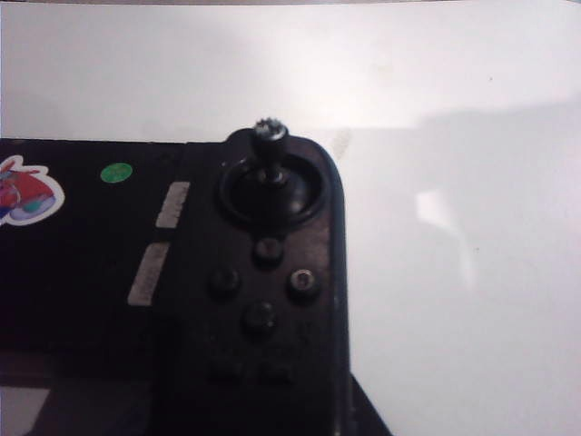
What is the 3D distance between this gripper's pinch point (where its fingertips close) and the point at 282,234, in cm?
3.4

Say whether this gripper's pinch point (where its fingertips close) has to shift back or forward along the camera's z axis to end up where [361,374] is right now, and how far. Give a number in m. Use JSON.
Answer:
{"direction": "forward", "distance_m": 0.032}

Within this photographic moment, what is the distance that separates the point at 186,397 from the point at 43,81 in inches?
7.96

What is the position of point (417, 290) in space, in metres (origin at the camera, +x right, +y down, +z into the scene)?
(0.042, 0.026, 0.145)

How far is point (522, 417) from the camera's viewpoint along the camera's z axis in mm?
121

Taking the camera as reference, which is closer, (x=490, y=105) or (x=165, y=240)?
(x=165, y=240)

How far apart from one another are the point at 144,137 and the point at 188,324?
125mm

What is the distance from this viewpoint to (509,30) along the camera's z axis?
238 millimetres

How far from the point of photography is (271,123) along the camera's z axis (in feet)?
0.335

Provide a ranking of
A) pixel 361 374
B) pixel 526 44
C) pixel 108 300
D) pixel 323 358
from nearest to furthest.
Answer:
pixel 323 358 < pixel 108 300 < pixel 361 374 < pixel 526 44

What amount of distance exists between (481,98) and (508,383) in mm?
136

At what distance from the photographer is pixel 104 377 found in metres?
0.105

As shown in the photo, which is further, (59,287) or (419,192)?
(419,192)

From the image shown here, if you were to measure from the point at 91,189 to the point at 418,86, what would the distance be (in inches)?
6.27

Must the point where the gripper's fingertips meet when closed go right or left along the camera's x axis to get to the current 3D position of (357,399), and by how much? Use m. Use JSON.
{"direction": "right", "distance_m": 0.022}

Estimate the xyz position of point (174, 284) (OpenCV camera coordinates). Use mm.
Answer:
(-28, 16, 97)

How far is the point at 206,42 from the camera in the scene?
9.20 inches

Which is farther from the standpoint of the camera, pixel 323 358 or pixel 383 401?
pixel 383 401

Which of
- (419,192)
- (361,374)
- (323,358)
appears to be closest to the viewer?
(323,358)

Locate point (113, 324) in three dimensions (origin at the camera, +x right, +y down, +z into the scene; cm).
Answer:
(-4.5, 2.7, 10.3)

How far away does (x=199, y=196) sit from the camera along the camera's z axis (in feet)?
0.377

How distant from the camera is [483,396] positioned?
0.124m

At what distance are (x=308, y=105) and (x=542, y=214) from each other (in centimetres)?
11.2

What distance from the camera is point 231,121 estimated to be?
0.643 feet

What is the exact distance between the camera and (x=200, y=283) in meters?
0.096

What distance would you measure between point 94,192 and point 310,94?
0.116 meters

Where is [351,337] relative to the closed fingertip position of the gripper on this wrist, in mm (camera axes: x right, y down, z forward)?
(27, 2, 39)
